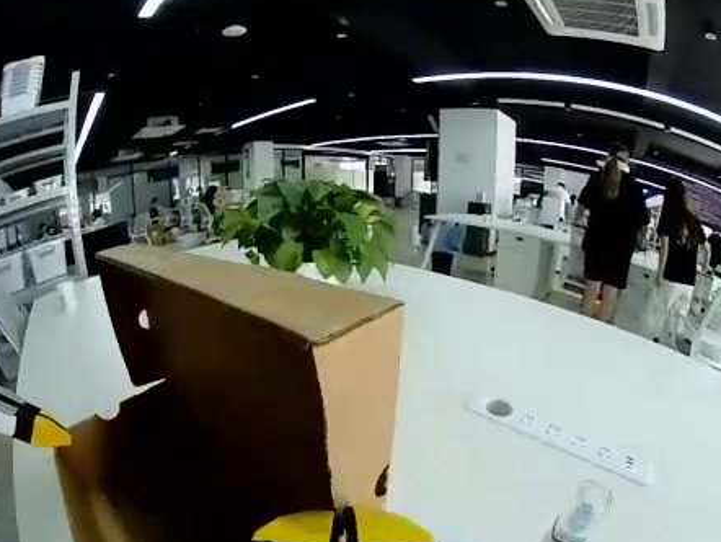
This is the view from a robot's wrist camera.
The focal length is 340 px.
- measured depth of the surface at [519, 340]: 0.657 m.
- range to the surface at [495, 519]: 0.251 m.
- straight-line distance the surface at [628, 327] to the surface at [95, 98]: 5.777 m.
